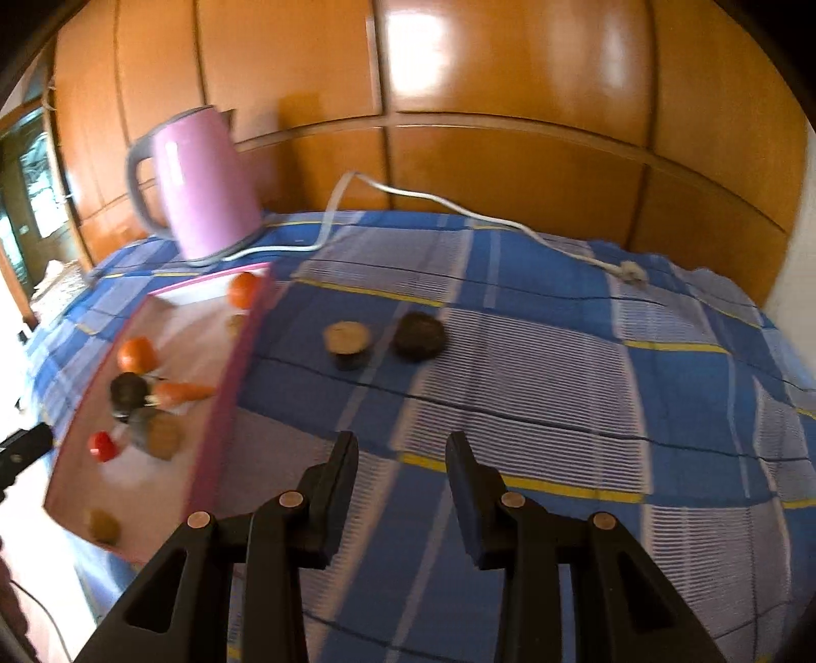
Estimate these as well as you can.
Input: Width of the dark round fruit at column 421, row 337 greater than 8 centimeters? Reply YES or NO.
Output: NO
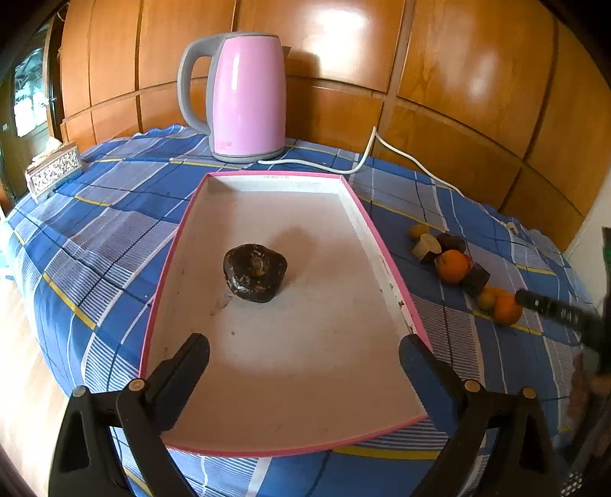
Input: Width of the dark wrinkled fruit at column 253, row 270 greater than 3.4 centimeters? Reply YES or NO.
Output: YES
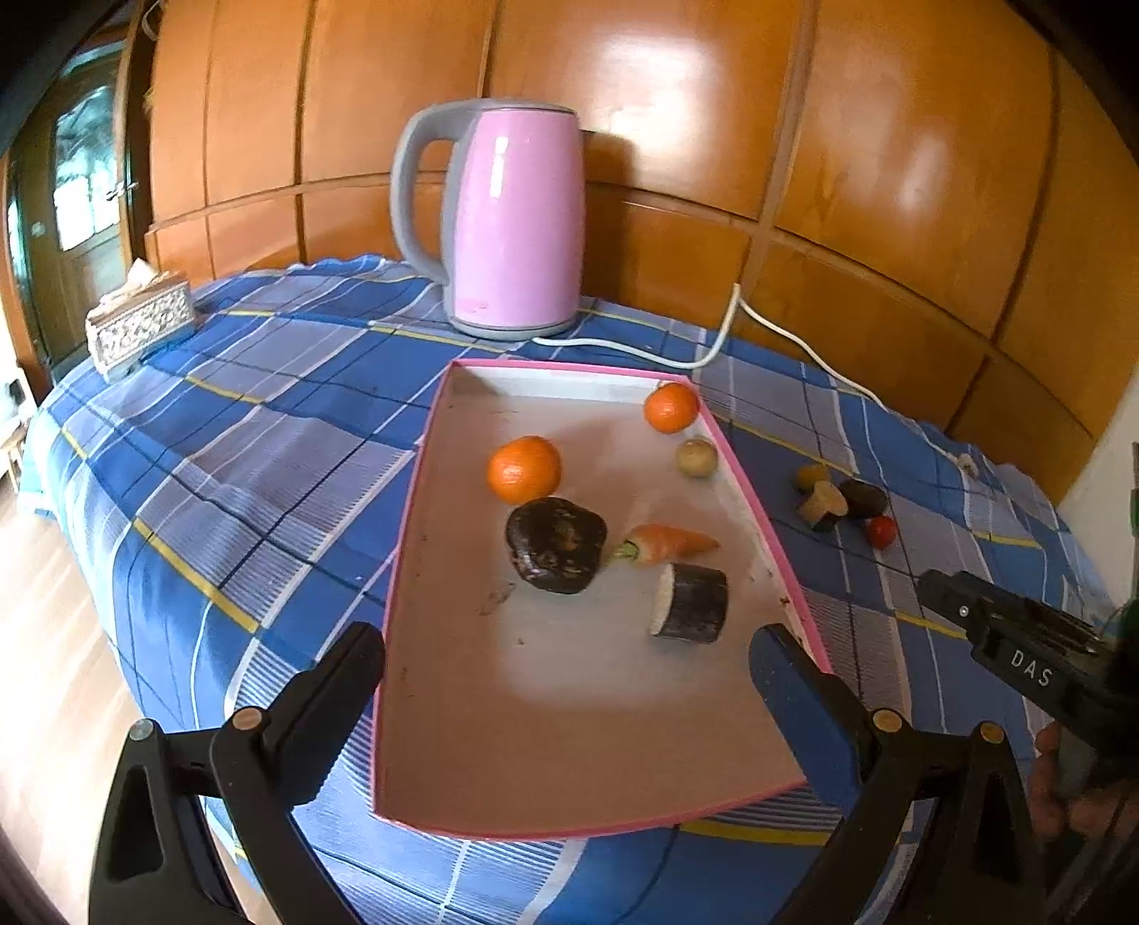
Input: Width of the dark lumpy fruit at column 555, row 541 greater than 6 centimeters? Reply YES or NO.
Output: NO
